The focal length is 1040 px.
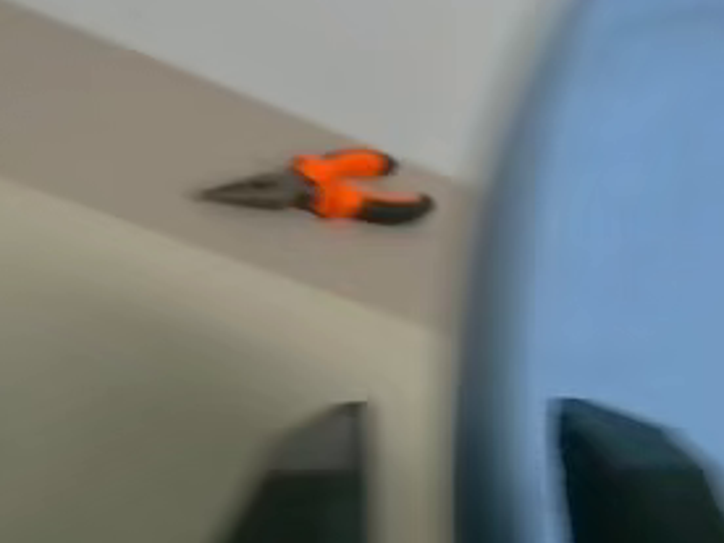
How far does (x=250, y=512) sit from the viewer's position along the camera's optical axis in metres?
0.076

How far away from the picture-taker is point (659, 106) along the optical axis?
0.492ft

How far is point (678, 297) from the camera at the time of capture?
0.144 m

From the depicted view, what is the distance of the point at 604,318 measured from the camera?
129 mm

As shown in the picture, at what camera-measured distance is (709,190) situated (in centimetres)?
15.6

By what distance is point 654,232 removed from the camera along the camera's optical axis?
0.142 metres

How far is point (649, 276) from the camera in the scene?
0.456 feet

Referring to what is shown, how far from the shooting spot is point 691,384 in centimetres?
14.4

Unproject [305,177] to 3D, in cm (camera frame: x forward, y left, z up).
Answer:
(55.5, 2.9, 4.9)

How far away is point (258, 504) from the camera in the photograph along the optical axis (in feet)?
0.253
